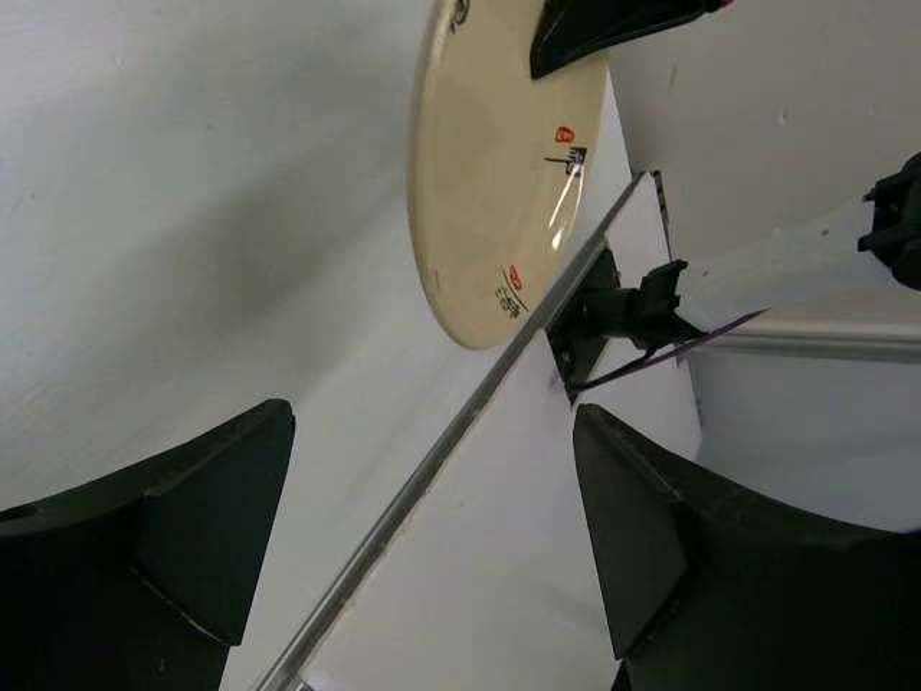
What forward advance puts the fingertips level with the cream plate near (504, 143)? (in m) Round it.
0.11
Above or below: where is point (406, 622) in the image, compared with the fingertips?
below
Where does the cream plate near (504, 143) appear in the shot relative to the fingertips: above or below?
above
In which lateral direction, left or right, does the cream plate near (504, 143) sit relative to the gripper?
right
